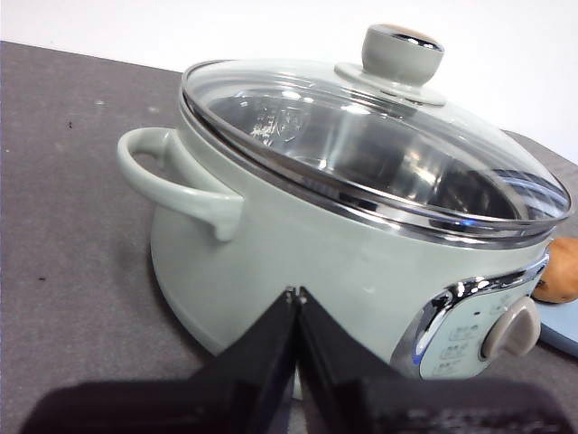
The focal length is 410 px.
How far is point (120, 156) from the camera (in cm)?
18.5
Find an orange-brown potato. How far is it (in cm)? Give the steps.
Position in the image: (558, 285)
Edges: (555, 240), (555, 302)
Apparent size = 302 − 240 = 62 px
True size ≈ 6.2 cm
Distance from the camera = focal length × true size ÷ apparent size = 410 × 6.2 ÷ 62 = 41.0 cm
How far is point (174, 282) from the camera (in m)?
0.24
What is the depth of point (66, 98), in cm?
50.1
